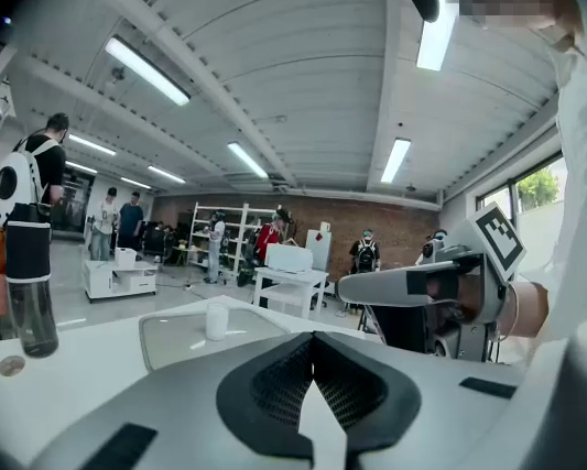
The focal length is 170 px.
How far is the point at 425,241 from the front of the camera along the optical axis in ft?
11.02

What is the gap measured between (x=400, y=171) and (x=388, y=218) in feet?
4.19

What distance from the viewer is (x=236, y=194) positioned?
5.22 meters

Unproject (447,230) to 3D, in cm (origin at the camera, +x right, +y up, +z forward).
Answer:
(346.4, 16.8, 286.9)

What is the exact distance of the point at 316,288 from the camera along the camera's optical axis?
1.98 meters

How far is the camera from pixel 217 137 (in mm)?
3006

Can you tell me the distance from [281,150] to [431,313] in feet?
11.77

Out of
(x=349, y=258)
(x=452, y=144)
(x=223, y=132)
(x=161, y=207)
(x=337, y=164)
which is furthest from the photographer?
(x=161, y=207)

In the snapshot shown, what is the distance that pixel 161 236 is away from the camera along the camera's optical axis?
13.190 ft

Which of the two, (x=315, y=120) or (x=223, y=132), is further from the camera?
(x=223, y=132)

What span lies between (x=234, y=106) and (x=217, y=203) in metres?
3.80

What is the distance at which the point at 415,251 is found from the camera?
340.9 centimetres

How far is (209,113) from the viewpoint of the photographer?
2341 mm

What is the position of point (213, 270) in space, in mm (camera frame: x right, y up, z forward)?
(-1845, -778, 3617)

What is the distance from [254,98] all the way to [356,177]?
105.99 inches

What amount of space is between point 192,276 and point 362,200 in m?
4.63

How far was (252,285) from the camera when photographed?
3966 millimetres

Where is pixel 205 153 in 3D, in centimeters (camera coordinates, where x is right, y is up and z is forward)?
(-215.0, 198.1, 369.3)

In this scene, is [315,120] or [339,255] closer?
[315,120]

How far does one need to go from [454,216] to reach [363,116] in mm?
2866

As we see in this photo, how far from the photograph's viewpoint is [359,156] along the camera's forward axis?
9.450 feet

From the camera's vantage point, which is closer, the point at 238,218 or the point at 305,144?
the point at 305,144

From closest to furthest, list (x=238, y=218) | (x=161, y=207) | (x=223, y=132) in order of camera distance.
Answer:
(x=223, y=132) < (x=238, y=218) < (x=161, y=207)
